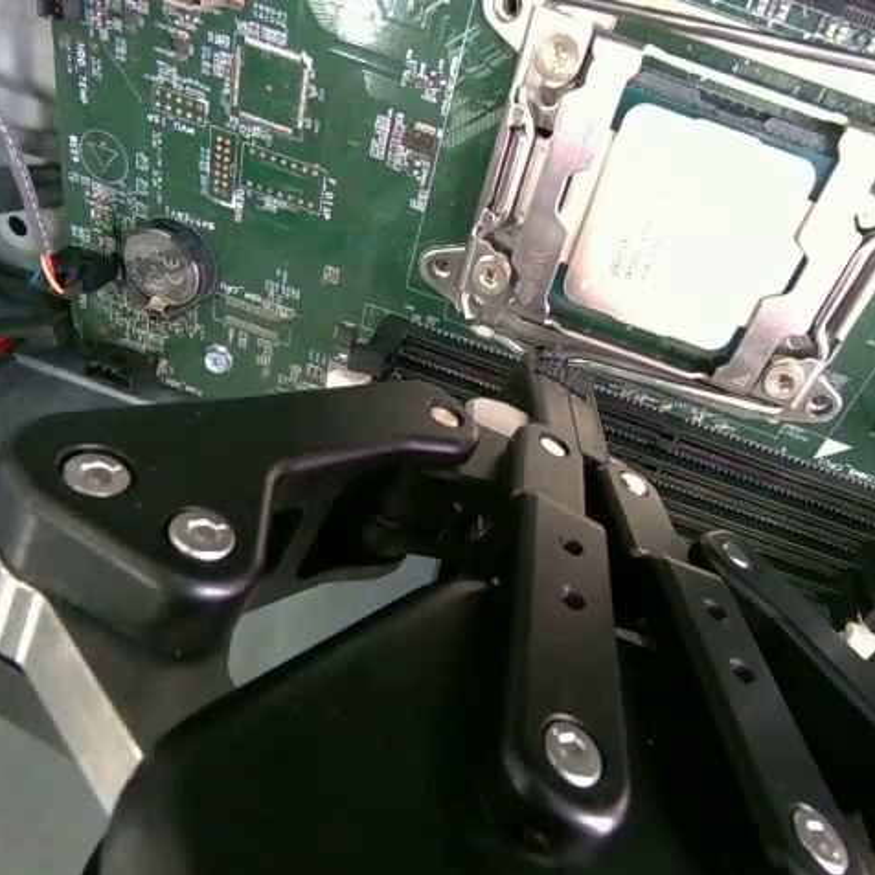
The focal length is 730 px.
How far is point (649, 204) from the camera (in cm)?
14.5
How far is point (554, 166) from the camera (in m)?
0.145
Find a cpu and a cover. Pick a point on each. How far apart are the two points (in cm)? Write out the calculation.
Cpu: at (688, 221), depth ≈ 14.5 cm
Cover: at (863, 241), depth ≈ 14.3 cm
Difference across the image ≈ 3.5 cm
Depth difference = 14.5 - 14.3 = 0.2 cm
Straight-line distance = sqrt(difference across the image^2 + depth difference^2) = sqrt(3.5^2 + 0.2^2) = 3.5 cm
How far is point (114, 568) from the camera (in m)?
0.068
